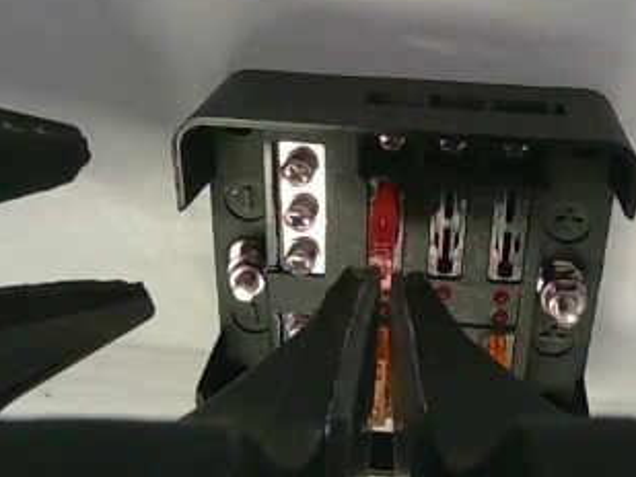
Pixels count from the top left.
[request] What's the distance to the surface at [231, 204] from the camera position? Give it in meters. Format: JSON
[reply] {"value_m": 0.174}
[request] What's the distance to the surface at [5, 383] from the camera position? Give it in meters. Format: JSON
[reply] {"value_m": 0.152}
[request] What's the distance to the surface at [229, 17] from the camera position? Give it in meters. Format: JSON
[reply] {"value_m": 0.176}
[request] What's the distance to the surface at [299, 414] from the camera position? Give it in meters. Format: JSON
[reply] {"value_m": 0.081}
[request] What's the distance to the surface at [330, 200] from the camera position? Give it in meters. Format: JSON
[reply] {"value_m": 0.164}
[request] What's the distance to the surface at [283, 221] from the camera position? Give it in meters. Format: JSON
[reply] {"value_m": 0.170}
